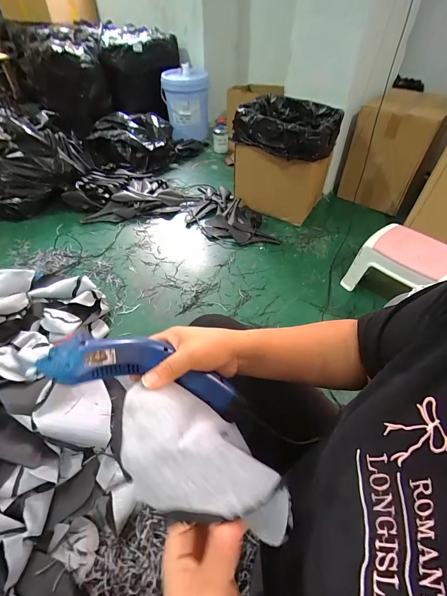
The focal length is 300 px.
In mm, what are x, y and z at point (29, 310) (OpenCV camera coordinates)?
(-646, 43, 992)

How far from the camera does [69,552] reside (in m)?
0.60

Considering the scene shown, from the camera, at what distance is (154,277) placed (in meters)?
1.16

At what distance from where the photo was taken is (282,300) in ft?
3.58

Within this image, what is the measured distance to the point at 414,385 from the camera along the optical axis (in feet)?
0.77

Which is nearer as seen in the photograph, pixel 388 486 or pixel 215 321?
pixel 388 486

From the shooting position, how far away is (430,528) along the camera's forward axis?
0.615 feet

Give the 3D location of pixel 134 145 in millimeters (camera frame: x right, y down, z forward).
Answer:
(-505, -864, 1684)

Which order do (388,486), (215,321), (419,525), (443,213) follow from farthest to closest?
(443,213) > (215,321) > (388,486) > (419,525)

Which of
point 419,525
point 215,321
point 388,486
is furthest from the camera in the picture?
point 215,321

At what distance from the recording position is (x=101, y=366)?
11.74 inches

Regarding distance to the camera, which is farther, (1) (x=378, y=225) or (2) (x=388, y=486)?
(1) (x=378, y=225)

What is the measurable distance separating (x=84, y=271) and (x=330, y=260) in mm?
1006

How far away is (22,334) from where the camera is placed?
946mm

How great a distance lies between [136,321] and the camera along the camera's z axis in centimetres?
103.9

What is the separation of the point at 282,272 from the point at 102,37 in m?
1.74

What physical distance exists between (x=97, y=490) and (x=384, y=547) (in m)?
0.68

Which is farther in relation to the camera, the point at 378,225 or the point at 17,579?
the point at 378,225

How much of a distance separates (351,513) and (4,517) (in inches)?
27.23

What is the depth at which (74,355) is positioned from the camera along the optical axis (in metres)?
0.30

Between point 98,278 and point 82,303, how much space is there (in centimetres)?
18.3

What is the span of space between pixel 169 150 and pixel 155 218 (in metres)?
0.59

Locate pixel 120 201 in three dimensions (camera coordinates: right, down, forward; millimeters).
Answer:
(-494, -459, 1421)
